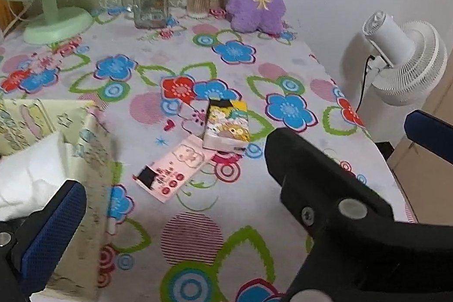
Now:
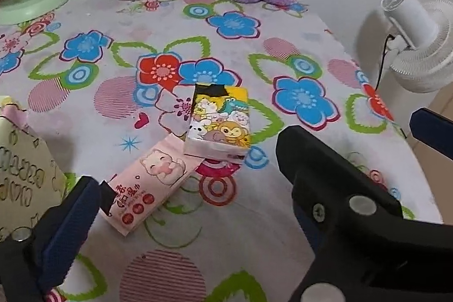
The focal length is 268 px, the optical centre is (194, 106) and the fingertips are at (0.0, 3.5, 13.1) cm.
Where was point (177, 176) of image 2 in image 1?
[199, 162]
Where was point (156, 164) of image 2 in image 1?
[183, 154]
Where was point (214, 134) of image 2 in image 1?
[225, 132]
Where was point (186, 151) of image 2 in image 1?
[204, 145]
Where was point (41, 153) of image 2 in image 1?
[107, 142]
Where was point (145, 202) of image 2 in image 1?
[178, 179]
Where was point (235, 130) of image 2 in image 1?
[239, 130]
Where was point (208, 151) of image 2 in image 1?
[221, 144]
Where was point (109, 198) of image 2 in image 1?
[150, 178]
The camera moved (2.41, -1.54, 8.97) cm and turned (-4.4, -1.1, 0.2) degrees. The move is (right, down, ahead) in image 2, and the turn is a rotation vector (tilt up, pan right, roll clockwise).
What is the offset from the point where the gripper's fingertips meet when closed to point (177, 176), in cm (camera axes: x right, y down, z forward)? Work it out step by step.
In image 1: (199, 162)
Lens distortion: small
Without the rotation = (199, 162) rotated by (4.4, 1.1, -0.2) degrees = (204, 141)
Disparity in y = 141 − 176 = -35 px
Pixels from centre = 141 − 106 = 35 px
Depth = (focal length × move down − pixels from centre × move ahead) / disparity = (268 × (-1.54) − 35 × 8.97) / (-35) = (-412.72 − 313.95) / (-35) = -726.67 / (-35) = 20.8 cm
Right of the camera ≈ -1.4 cm
Down from the camera ≈ 5.6 cm
From the fingertips = (right, down, depth) − fingertips = (-1.4, 5.6, 20.8) − (0.0, 3.5, 13.1) = (-1.4, 2.1, 7.7) cm
Would closing now pinch that exact spot? no
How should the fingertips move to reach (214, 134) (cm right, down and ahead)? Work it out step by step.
In image 1: (225, 132)
Lens distortion: small
Without the rotation = (225, 132) rotated by (4.4, 1.1, -0.2) degrees = (230, 111)
Disparity in y = 111 − 134 = -23 px
Pixels from centre = 111 − 106 = 5 px
Depth = (focal length × move down − pixels from centre × move ahead) / disparity = (268 × (-1.54) − 5 × 8.97) / (-23) = (-412.72 − 44.85) / (-23) = -457.57 / (-23) = 19.9 cm
Right of the camera = (x − centre x) × depth / focal length = (214 − 194) × 19.9 / 268 = 1.5 cm
Down from the camera = (y − centre y) × depth / focal length = (134 − 106) × 19.9 / 268 = 2.1 cm
From the fingertips = (right, down, depth) − fingertips = (1.5, 2.1, 19.9) − (0.0, 3.5, 13.1) = (1.5, -1.4, 6.8) cm
Would closing now pinch that exact spot? no
